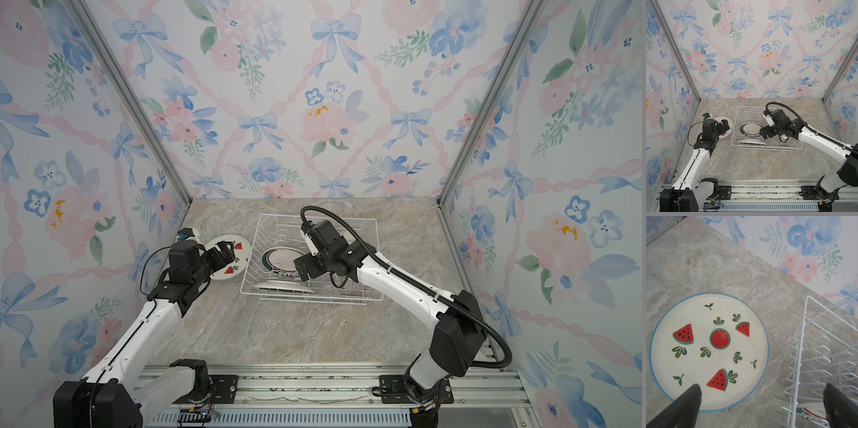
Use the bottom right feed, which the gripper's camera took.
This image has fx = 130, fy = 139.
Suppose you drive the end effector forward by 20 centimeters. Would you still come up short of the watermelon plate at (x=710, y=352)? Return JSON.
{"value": false}
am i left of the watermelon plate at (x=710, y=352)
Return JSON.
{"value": false}
